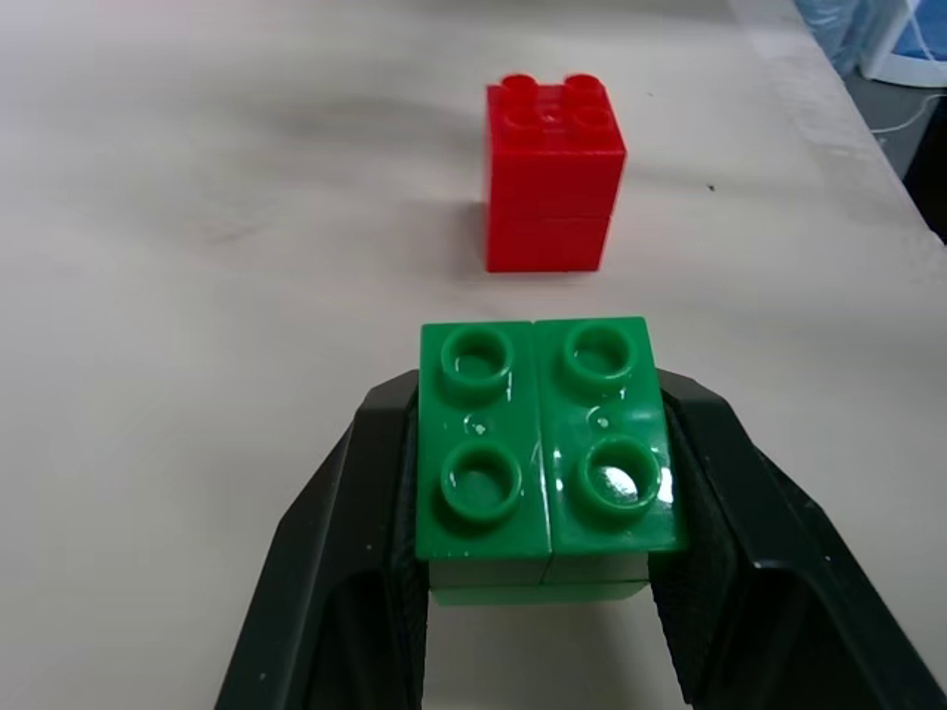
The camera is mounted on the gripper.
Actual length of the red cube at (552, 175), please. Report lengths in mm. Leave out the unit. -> 46
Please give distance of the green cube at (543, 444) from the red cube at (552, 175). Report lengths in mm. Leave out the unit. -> 79
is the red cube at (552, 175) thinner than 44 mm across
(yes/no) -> Yes.
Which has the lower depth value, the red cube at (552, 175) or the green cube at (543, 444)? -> green cube
